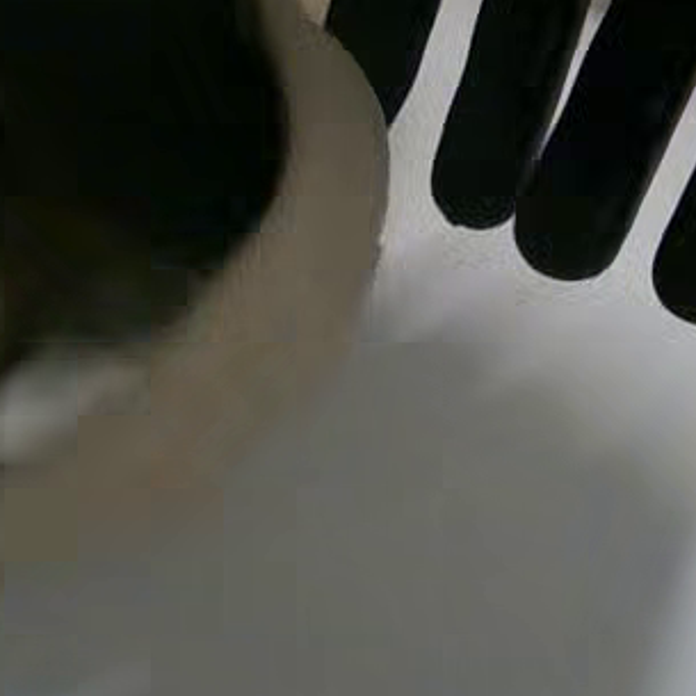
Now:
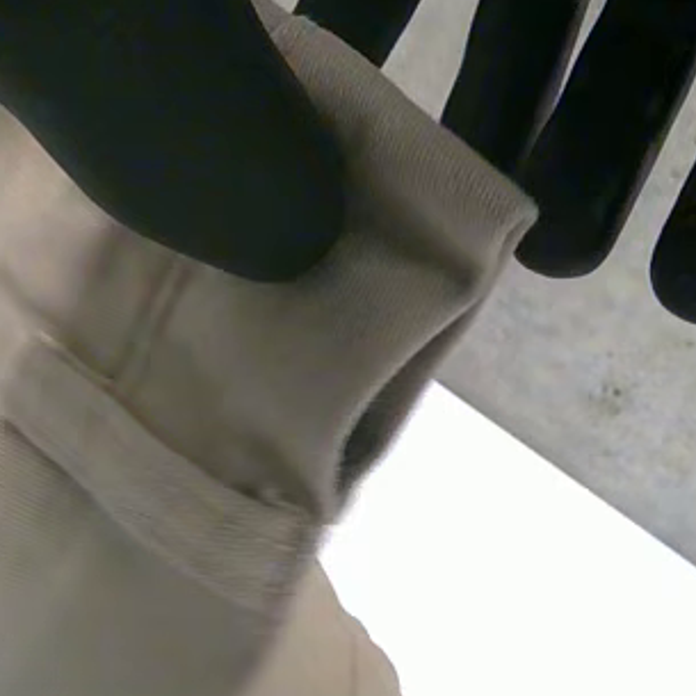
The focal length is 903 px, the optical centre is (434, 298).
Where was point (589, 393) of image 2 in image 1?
out of view
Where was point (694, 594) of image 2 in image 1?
out of view
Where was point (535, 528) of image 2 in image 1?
out of view
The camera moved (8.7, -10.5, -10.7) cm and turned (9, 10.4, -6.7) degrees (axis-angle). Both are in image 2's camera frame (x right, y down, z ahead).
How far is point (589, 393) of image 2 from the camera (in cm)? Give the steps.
Match in image 1: out of view, so can't triangulate
Estimated depth ≈ 70.3 cm
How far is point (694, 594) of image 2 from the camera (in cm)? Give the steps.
Match in image 1: out of view, so can't triangulate
Estimated depth ≈ 63.8 cm
